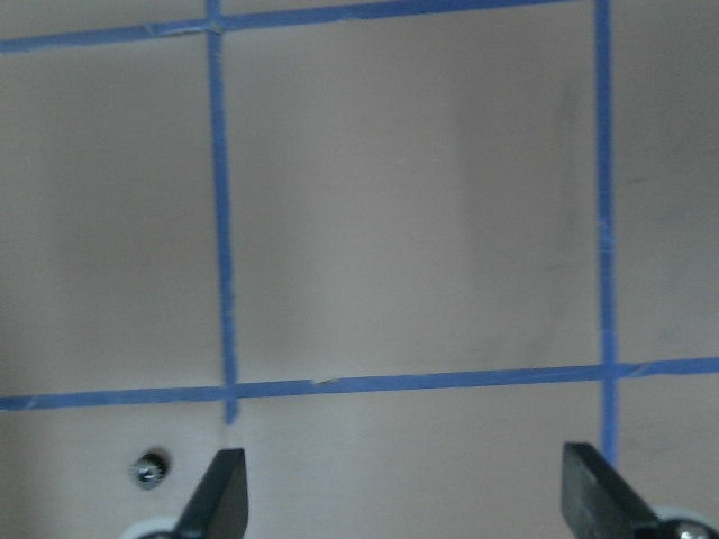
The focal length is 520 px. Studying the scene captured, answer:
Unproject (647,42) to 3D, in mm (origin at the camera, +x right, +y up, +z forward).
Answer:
(179, 143, 324)

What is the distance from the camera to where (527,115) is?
0.33 m

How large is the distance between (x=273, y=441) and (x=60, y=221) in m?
0.20

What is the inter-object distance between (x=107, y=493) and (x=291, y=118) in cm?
28.2

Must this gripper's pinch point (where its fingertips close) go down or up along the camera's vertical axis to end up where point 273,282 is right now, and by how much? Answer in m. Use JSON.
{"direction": "up", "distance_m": 0.051}

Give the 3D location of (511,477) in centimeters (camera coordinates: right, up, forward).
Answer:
(10.0, -13.7, 34.4)

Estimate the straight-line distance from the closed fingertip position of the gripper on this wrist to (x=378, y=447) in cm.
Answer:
19.5

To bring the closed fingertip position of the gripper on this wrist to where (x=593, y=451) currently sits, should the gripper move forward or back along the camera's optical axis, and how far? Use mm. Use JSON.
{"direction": "back", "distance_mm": 24}

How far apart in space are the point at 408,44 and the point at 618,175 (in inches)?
6.18

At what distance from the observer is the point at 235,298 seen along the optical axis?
0.34m

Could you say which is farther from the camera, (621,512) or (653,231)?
(653,231)

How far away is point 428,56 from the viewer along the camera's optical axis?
1.084 ft

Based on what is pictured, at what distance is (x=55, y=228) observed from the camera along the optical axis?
34.6 centimetres

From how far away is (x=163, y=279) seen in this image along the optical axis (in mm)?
346

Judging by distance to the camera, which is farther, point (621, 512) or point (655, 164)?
point (655, 164)

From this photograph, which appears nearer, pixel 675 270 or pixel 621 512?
pixel 621 512

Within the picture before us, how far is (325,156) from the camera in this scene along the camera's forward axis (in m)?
0.34

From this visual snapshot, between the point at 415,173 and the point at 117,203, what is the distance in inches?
7.74

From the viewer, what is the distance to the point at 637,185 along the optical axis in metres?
0.33

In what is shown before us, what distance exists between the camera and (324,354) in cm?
34.4

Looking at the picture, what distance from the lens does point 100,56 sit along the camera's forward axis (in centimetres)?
33.9

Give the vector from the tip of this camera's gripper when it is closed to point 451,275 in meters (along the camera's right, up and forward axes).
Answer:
(0.046, 0.055, 0.178)

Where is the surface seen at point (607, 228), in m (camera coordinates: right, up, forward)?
(0.157, 0.027, 0.332)

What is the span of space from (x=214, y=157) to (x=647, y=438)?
33.7cm

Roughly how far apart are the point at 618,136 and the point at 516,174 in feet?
0.22
